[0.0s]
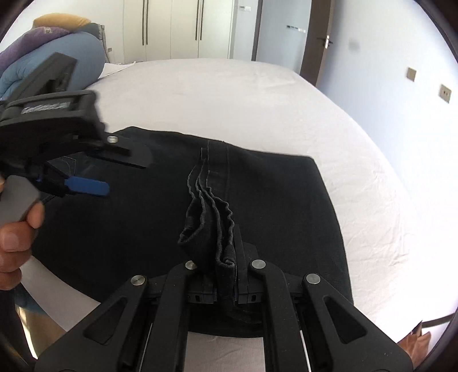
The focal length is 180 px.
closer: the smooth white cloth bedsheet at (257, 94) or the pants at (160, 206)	The pants
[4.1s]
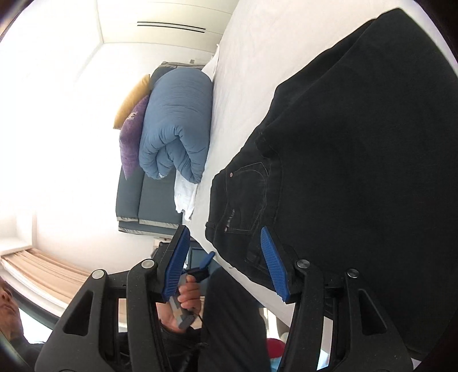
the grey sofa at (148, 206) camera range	173 centimeters
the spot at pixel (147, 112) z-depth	99 centimeters
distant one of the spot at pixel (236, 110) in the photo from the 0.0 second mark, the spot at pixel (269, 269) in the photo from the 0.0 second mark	The spot at pixel (236, 110) in the photo from the 0.0 second mark
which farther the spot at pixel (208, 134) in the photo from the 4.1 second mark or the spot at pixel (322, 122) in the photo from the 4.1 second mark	The spot at pixel (208, 134) in the photo from the 4.1 second mark
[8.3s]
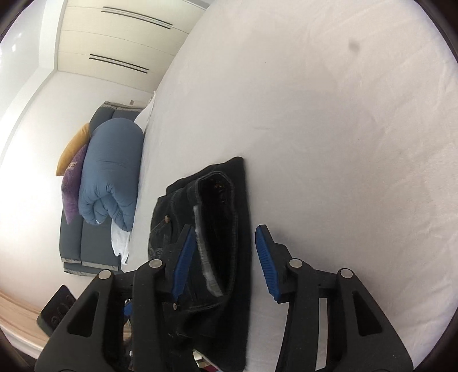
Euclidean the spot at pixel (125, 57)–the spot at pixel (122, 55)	7 centimeters
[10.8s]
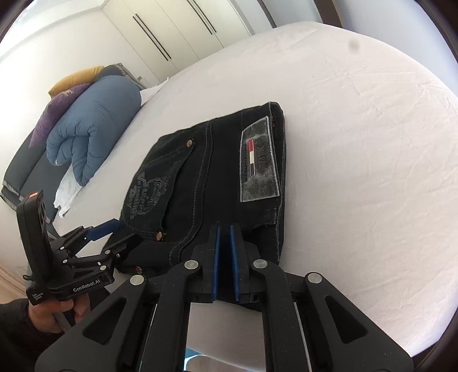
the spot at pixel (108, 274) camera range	15 centimeters
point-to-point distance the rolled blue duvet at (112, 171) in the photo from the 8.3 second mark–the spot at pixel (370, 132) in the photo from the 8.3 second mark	105 centimeters
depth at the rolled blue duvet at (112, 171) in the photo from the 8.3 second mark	85 centimeters
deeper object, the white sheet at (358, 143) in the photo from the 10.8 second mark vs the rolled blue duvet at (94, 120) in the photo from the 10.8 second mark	The rolled blue duvet
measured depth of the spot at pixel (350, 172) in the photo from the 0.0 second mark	23 centimeters
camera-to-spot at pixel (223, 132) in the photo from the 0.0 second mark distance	29 centimeters
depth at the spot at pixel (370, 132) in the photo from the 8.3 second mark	7 centimeters
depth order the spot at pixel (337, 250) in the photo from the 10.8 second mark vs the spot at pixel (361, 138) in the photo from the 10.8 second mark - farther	The spot at pixel (361, 138) in the photo from the 10.8 second mark
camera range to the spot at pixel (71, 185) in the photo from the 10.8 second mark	92 centimeters
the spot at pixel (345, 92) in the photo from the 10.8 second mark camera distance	20 centimeters
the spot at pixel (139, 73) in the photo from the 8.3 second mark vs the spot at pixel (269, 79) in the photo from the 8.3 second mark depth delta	213 centimeters
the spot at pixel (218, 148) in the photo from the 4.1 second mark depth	67 centimeters
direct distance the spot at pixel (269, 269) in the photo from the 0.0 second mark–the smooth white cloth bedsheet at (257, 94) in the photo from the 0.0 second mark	49 centimeters
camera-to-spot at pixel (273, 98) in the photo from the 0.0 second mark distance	44 centimeters
